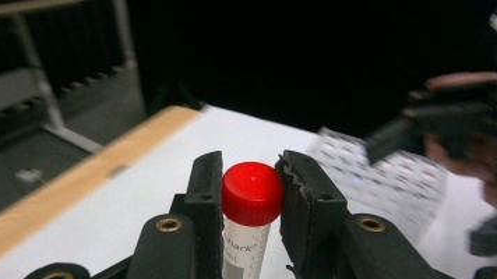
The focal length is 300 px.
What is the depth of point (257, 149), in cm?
52.3
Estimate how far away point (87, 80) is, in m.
2.313
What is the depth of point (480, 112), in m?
0.209
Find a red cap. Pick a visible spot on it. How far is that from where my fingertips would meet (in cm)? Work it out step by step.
Where the fingertips would meet: pixel (249, 188), depth ≈ 11.4 cm
Red cap: pixel (253, 186), depth ≈ 8.8 cm
Ahead = object depth - fingertip depth = 8.8 - 11.4 = -2.6 cm
Right of the fingertips ≈ -0.1 cm
Down from the fingertips ≈ -0.2 cm
Total distance = √(ahead² + right² + down²) = √((-2.6)² + (-0.1)² + (-0.2)²) = 2.6 cm
